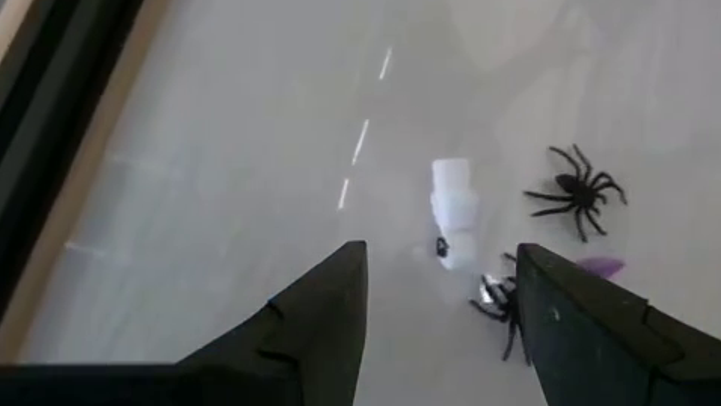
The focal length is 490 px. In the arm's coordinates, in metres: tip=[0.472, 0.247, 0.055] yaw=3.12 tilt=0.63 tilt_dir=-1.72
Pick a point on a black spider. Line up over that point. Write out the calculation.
Black spider: at (584, 187)
Going straight down, the gripper lands at: (417, 280)
Gap right in the picture ≈ 0.059 m
Gap up in the picture ≈ 0.031 m
Picture right, in the arm's axes = (cos(yaw), sin(yaw)) = (cos(3.12), sin(3.12)) = (-1.000, 0.022)
Picture up, in the arm's axes = (-sin(yaw), cos(yaw)) = (-0.022, -1.000)
Move = gap right × picture right + gap up × picture up = 0.059 × (-1.000, 0.022) + 0.031 × (-0.022, -1.000) = (-0.060, -0.030) m
Target = tip + move = (0.472, 0.247) + (-0.060, -0.030) = (0.412, 0.217) m
Length of the move = √((-0.060)² + (-0.030)²) = 0.067 m
Lined up before the move (within 0.02 m)? 0.067 ≥ 0.02, so no
